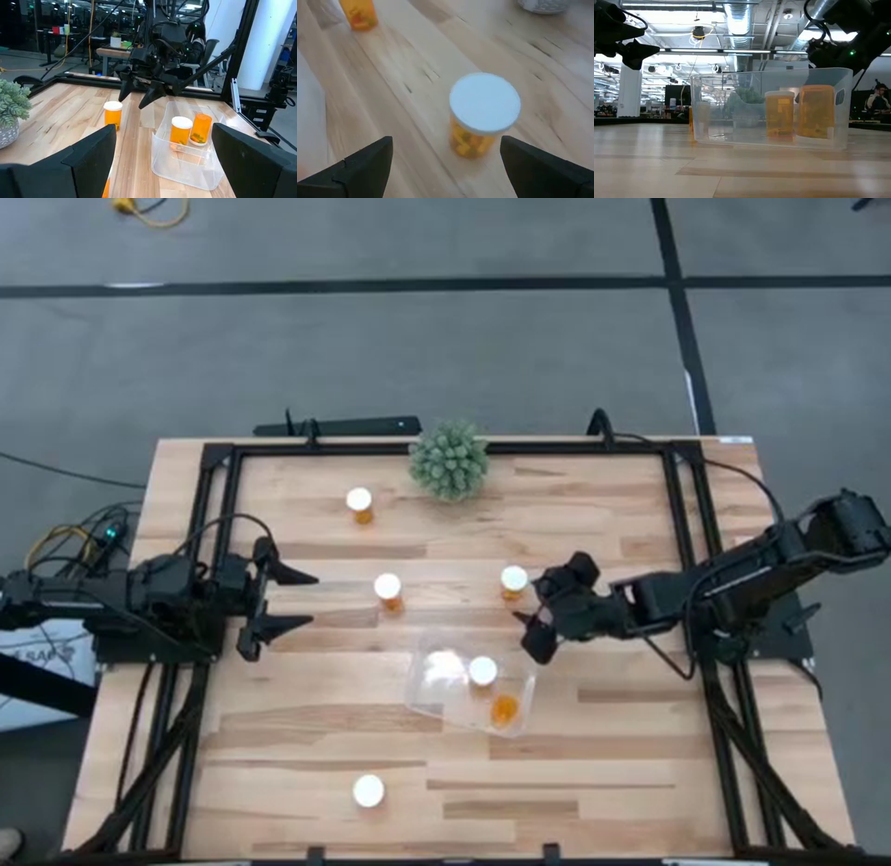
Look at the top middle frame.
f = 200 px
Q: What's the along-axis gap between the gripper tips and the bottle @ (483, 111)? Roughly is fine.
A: around 2 cm
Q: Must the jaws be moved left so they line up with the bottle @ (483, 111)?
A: no
